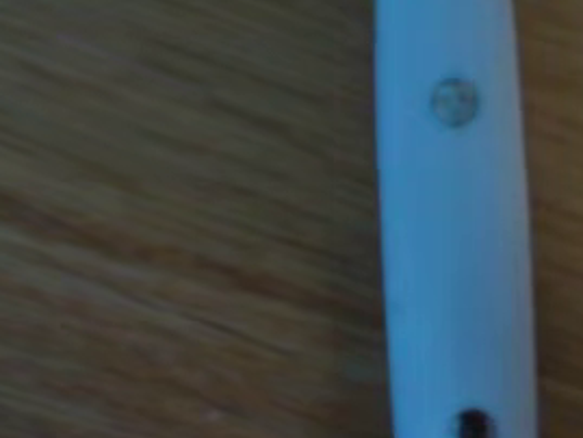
Question: How far is the spot at (x=295, y=233) located from the spot at (x=187, y=423)? Use inches. Round it.
Answer: About 1 inch

Question: What distance separates the white handle located at (x=456, y=308) from the camera? Use inches. Round it.
Answer: About 5 inches

Question: Estimate how far from the lens the spot at (x=295, y=233) is. Use inches. Round it.
Answer: About 6 inches

Question: How much distance separates the camera from the spot at (x=48, y=408)? Use inches. Round it.
Answer: About 6 inches

Question: is the spot at (x=373, y=226) closer than 20 inches to the camera
Answer: Yes

